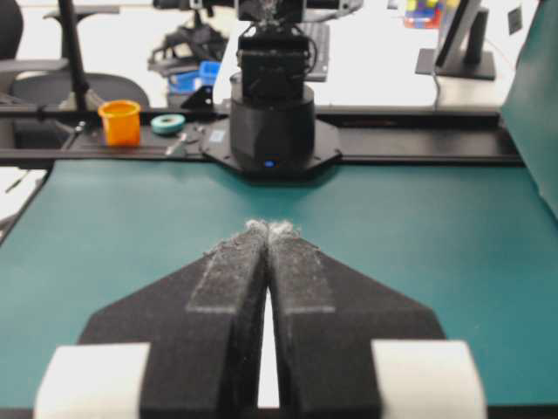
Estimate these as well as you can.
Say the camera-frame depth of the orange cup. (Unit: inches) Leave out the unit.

33.0

